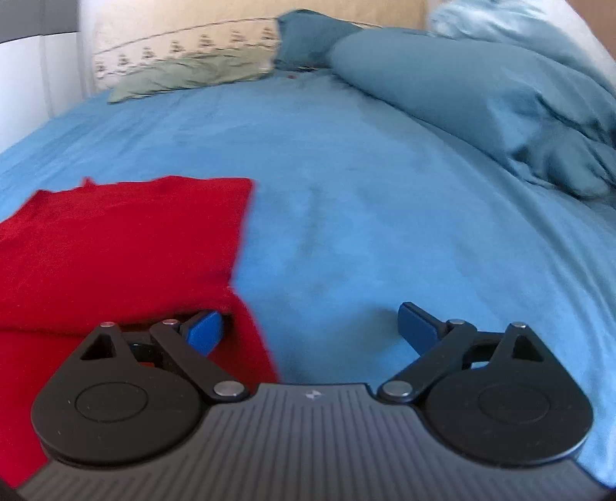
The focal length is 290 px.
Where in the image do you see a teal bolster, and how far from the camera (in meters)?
(462, 89), 0.301 meters

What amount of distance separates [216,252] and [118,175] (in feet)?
0.67

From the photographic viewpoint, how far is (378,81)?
52.3 cm

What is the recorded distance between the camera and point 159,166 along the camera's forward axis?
0.25 metres

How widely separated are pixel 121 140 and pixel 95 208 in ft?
0.93

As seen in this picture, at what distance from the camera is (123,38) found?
36.77 inches

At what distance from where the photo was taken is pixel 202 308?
0.11 metres

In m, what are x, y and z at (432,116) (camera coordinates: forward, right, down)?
(0.384, 0.189, -0.198)

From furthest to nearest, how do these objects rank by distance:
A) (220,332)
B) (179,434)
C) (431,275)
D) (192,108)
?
(192,108)
(431,275)
(220,332)
(179,434)

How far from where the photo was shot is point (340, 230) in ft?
0.54

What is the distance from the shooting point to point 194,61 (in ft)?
2.68

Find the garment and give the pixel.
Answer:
[115,239]

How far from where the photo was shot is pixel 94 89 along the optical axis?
1.04 metres

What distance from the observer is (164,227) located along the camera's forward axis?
145 mm

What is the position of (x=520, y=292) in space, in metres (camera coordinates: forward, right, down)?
(0.122, 0.112, 0.026)

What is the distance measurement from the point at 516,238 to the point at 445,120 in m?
0.28

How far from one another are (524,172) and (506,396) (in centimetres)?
27.0

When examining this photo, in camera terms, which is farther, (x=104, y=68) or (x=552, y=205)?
(x=104, y=68)

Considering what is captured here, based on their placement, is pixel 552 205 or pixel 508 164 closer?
pixel 552 205
